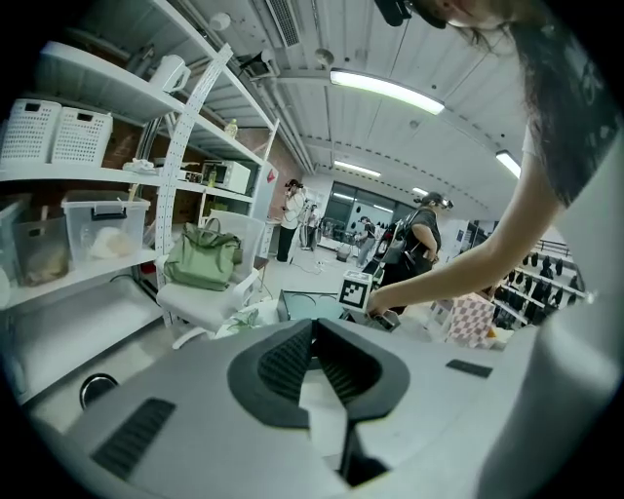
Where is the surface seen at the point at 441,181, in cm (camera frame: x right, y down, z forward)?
(316.7, -164.7, 276.9)

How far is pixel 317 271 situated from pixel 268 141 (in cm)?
229.6

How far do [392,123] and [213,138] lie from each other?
8.323 ft

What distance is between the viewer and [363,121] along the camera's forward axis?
6.526ft

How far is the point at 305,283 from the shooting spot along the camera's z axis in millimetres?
2248

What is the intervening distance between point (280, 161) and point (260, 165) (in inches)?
74.69

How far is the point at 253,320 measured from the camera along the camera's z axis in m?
0.322

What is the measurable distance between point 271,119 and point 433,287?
9.904ft

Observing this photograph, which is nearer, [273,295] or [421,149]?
[273,295]

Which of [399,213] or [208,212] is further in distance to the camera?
[399,213]

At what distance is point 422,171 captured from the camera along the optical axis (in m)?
2.791

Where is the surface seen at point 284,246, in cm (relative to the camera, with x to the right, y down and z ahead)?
(-55.0, -4.0, 276.5)

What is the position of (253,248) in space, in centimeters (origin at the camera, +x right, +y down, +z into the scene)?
(-38.7, -0.1, 92.4)

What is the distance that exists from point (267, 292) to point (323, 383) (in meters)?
1.547

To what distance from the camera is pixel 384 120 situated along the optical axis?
1.775m

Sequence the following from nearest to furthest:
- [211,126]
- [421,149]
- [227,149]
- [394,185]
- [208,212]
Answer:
[211,126] < [227,149] < [208,212] < [421,149] < [394,185]

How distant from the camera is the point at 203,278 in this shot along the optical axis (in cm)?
72.0

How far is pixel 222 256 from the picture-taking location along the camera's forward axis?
0.839 metres

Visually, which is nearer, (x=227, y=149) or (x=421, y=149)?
(x=227, y=149)

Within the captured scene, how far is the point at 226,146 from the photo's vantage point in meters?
1.038

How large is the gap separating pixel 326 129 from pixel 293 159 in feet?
4.348

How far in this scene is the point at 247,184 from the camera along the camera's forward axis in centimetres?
148.8

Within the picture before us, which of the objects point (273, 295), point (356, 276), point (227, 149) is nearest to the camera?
point (356, 276)
